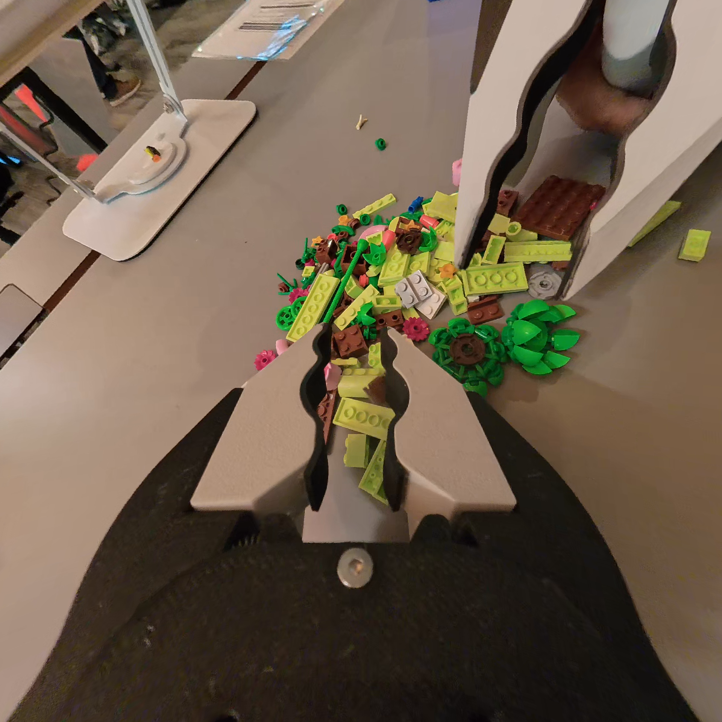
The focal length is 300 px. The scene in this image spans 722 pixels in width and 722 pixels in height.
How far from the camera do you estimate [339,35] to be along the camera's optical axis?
1.122ft

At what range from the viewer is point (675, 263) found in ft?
0.49

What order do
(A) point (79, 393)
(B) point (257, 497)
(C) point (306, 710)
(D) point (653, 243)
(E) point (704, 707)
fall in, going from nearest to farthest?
1. (C) point (306, 710)
2. (B) point (257, 497)
3. (E) point (704, 707)
4. (D) point (653, 243)
5. (A) point (79, 393)

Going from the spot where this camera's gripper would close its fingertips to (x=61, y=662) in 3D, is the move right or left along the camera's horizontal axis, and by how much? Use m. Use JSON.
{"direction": "left", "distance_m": 0.043}

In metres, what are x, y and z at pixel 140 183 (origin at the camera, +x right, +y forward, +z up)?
(-0.234, 0.321, 0.188)

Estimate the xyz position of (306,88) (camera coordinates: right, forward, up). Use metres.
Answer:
(-0.058, 0.319, 0.287)

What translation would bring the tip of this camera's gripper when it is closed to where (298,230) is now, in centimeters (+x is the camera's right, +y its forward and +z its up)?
(-5.0, 8.6, 8.8)

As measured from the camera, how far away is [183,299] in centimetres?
24.5

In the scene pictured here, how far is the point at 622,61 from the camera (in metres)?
0.12

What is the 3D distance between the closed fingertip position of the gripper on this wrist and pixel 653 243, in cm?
15.8

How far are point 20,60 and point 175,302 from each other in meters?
0.17

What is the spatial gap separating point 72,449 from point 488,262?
30.4 centimetres

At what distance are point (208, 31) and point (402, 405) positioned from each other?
3.93 meters

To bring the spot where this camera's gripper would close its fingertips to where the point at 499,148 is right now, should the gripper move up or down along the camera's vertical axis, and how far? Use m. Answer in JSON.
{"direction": "up", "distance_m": 0.065}

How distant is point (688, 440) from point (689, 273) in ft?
0.27

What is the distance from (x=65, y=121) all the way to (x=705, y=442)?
214.9cm

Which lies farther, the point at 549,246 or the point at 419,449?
the point at 549,246

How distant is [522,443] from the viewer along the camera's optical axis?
0.08 m

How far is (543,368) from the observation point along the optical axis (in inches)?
5.33

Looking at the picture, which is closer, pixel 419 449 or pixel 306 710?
pixel 306 710

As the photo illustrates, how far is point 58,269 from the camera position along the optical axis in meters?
0.32

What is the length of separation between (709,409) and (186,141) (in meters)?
0.48

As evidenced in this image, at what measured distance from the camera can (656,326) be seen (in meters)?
0.14

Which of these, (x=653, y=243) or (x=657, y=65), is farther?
(x=653, y=243)

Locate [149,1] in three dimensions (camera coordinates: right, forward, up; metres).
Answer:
(-2.315, 3.321, 3.944)

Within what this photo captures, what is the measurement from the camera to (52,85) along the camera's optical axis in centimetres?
140.0

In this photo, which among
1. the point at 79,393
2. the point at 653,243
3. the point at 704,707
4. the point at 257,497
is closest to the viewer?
the point at 257,497
